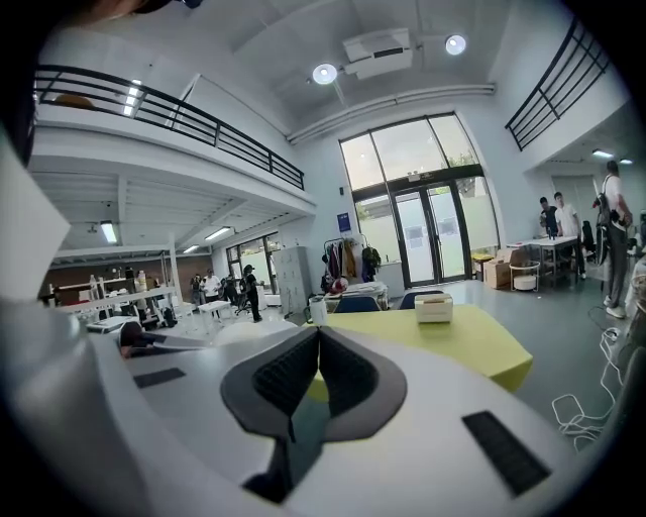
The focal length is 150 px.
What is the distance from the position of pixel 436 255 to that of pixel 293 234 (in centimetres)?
395.1

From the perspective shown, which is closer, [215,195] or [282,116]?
[215,195]

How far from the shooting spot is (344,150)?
3.978 m

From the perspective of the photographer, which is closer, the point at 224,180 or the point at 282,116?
the point at 224,180

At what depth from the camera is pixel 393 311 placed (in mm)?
1003

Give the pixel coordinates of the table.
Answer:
(473, 337)

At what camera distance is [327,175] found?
3981mm

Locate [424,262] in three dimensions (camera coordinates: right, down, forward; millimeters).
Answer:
(2552, 182, 3327)

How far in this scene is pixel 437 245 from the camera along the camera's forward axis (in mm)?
3161

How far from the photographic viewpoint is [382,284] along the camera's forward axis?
2.722m

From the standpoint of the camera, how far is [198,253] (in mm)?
5492

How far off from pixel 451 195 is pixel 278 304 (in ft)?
19.609

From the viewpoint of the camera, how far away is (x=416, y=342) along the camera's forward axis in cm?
59.6

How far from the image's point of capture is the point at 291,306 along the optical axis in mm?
4194

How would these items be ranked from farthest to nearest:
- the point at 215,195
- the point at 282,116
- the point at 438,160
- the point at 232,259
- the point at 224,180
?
the point at 232,259 → the point at 282,116 → the point at 438,160 → the point at 215,195 → the point at 224,180

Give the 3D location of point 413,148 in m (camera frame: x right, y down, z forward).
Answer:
(2.452, -2.800, 3.191)

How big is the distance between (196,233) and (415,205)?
19.261 feet

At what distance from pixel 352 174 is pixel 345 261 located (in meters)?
2.490
